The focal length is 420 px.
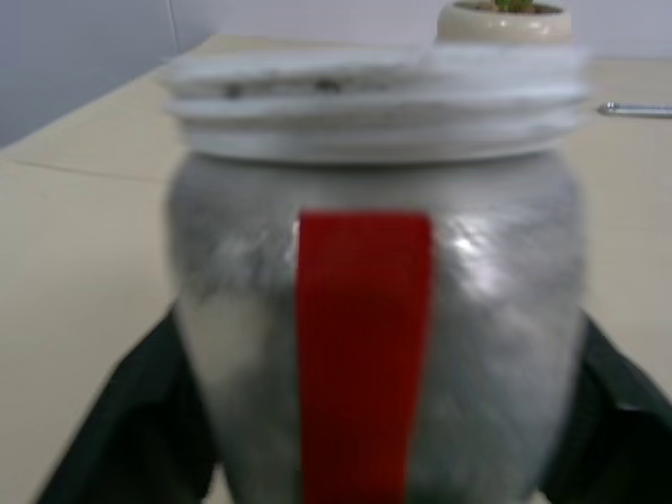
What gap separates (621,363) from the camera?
6.9 centimetres

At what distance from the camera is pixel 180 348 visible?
0.217ft

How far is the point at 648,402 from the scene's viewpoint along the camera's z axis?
0.203 ft

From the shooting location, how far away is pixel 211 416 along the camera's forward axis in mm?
66
